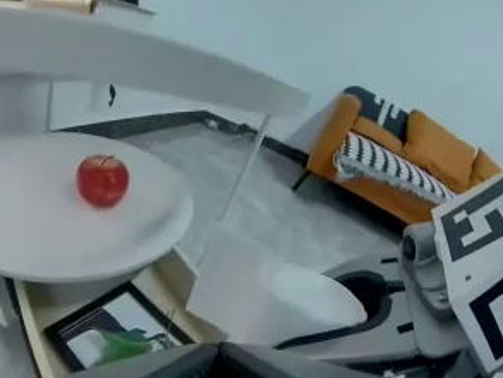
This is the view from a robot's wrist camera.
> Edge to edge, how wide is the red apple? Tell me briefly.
Looks like 7.7 centimetres.
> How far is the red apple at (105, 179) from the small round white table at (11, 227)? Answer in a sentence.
It's about 14.7 centimetres.
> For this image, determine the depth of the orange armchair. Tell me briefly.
139.4 centimetres, roughly.
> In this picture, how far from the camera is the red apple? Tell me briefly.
36.2 centimetres or so.
